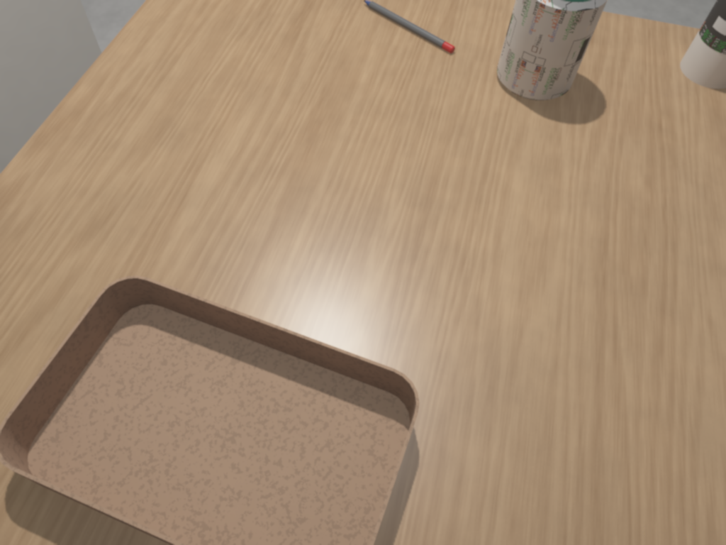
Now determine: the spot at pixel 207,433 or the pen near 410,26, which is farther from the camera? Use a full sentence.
Between the pen near 410,26 and the spot at pixel 207,433, the one that lies farther from the camera is the pen near 410,26.

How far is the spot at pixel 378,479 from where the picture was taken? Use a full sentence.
The spot at pixel 378,479 has a depth from the camera of 0.374 m.

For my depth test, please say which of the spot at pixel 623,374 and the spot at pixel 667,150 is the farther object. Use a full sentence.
As for the spot at pixel 623,374 and the spot at pixel 667,150, the farther away is the spot at pixel 667,150.

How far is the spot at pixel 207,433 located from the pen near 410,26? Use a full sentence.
The real-world distance between the spot at pixel 207,433 and the pen near 410,26 is approximately 0.492 m.

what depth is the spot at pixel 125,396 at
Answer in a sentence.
The camera's distance to the spot at pixel 125,396 comes out to 0.398 m.

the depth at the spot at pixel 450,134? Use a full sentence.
The distance between the lens and the spot at pixel 450,134 is 0.558 m.

